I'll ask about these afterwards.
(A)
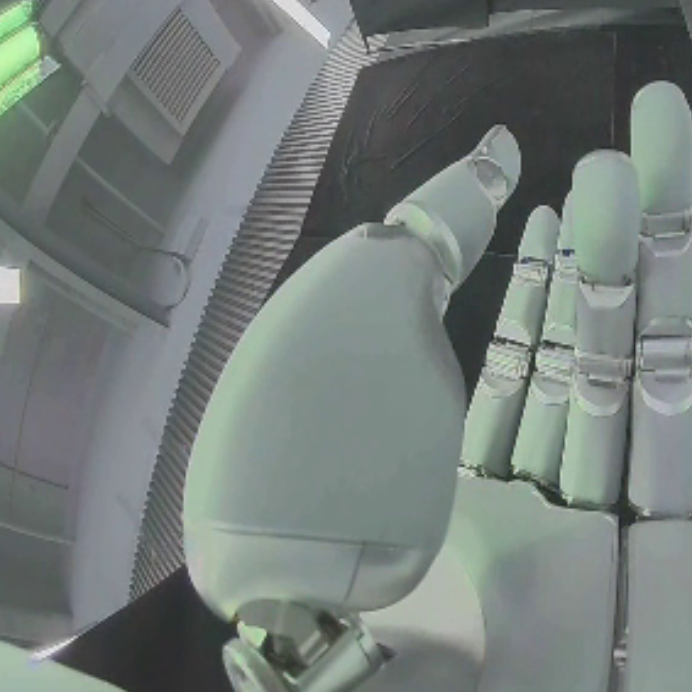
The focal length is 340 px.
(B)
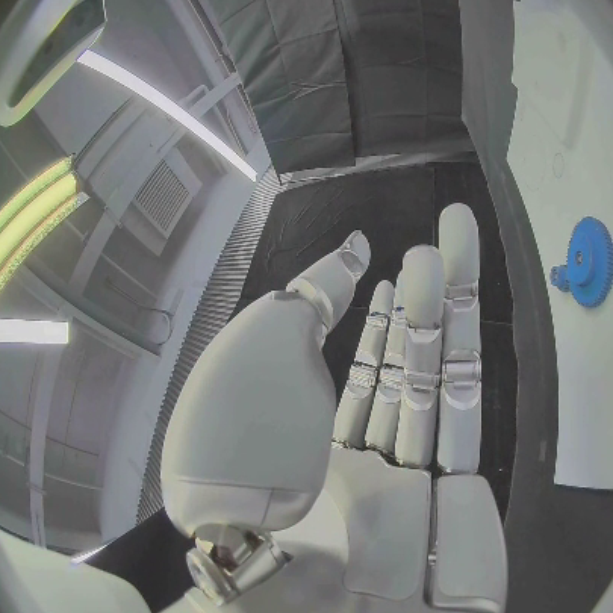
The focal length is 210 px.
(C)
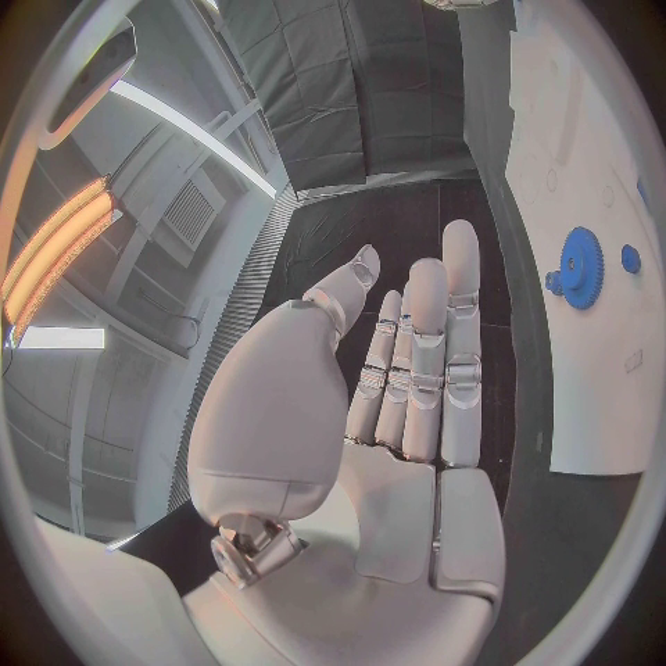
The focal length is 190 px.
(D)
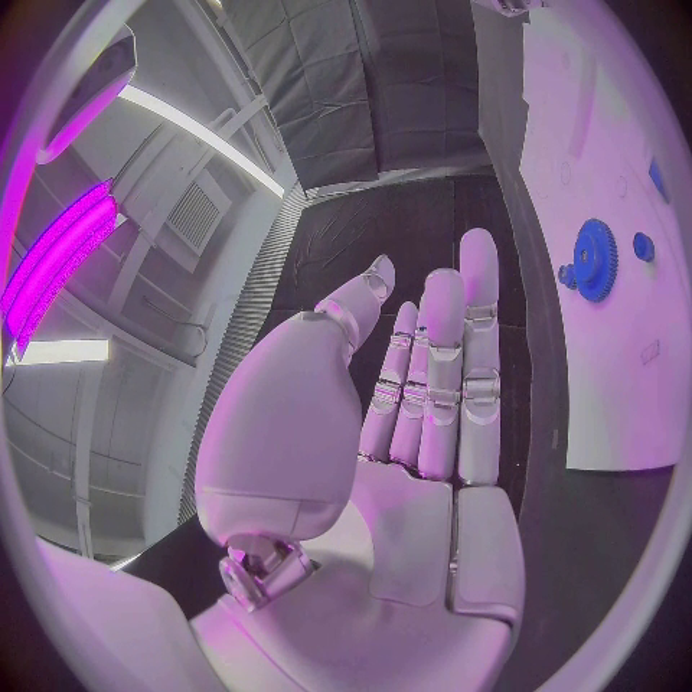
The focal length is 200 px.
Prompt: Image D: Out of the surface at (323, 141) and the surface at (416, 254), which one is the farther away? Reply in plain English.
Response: Looks like the surface at (323, 141).

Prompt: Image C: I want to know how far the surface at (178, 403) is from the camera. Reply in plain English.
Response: Around 3.7 feet.

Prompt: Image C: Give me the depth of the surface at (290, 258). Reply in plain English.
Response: About 3.9 feet from the camera.

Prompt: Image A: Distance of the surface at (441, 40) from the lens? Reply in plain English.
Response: I'd estimate 3.7 feet.

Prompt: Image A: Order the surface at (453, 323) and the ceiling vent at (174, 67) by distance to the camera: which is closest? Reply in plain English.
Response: Should be the surface at (453, 323).

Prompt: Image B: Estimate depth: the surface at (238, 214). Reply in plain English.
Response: About 5.6 feet.

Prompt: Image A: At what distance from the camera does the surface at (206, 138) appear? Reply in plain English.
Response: About 6.1 feet.

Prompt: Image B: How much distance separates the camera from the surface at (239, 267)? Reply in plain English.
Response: Roughly 4.4 feet from the viewpoint.

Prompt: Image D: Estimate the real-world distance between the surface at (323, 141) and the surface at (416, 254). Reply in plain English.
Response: 2.9 feet or so.

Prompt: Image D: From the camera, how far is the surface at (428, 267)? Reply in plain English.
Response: The depth is 2.7 feet.

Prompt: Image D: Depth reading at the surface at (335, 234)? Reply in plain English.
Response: I'd say 3.7 feet.

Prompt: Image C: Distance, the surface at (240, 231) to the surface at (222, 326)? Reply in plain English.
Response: 3.3 feet

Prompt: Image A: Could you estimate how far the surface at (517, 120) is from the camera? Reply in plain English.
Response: It's about 2.6 feet away.

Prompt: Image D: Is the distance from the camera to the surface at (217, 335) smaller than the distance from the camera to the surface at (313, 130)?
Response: No

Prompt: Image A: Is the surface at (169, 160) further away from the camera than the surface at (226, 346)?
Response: Yes

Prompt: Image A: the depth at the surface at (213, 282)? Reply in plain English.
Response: It's roughly 4.7 feet from the lens.

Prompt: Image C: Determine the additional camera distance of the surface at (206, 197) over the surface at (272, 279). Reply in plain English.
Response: 1.1 feet behind.

